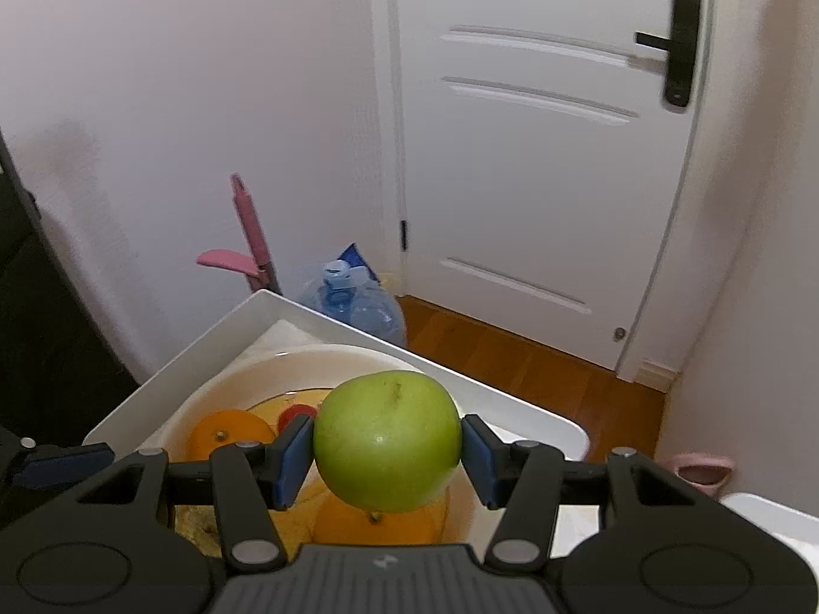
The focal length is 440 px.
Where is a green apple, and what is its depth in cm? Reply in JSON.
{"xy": [385, 442], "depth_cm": 11.5}
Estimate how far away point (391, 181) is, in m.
1.28
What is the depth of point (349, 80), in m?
1.00
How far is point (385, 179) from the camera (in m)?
1.28
